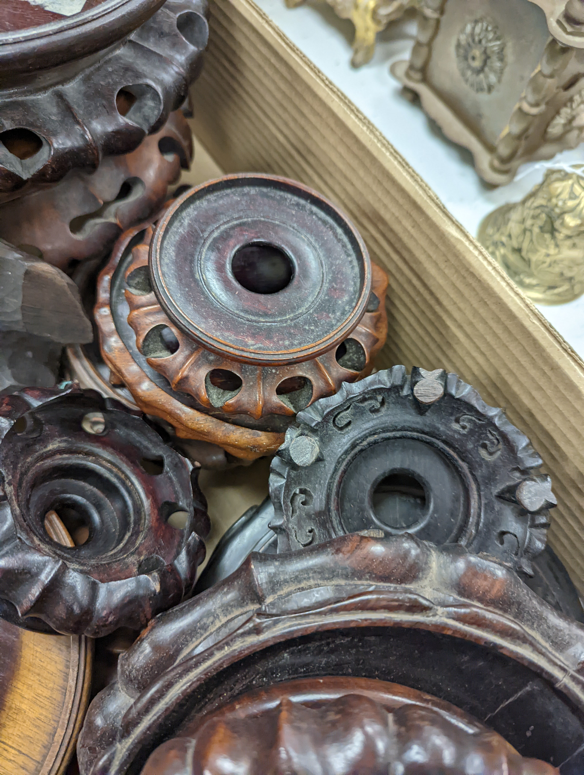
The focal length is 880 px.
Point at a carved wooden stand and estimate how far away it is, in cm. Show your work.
Location: (241, 310)
Edge pixels: (109, 366), (367, 254)
Size in the image = sqrt((367 - 109)^2 + (366 - 254)^2) = 281 px
Physical size: about 12.6 cm
Depth = focal length * physical size / size in the image = 880 * 12.6 / 281 = 39.5 cm
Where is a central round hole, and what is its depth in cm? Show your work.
Location: (262, 268)
Edge pixels: (232, 260), (293, 276)
Size in the image = sqrt((293 - 232)^2 + (276 - 260)^2) = 63 px
Physical size: about 3.0 cm
Depth = focal length * physical size / size in the image = 880 * 3.0 / 63 = 41.9 cm
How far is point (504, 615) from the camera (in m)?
0.250
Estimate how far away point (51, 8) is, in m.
0.357
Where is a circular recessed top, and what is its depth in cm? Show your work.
Location: (260, 269)
Edge pixels: (153, 238), (366, 300)
Size in the image = sqrt((366 - 153)^2 + (300 - 238)^2) = 222 px
Physical size: about 9.9 cm
Depth = focal length * physical size / size in the image = 880 * 9.9 / 222 = 39.2 cm
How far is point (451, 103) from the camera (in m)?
0.427
